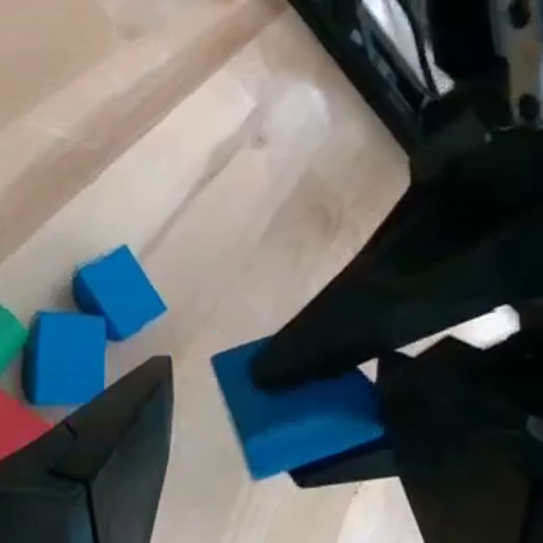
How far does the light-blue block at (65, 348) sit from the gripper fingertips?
I'd put it at 125 millimeters.

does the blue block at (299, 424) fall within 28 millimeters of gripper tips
yep

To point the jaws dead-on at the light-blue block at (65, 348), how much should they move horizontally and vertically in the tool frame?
The gripper should go 75 millimeters to the left and 42 millimeters down.

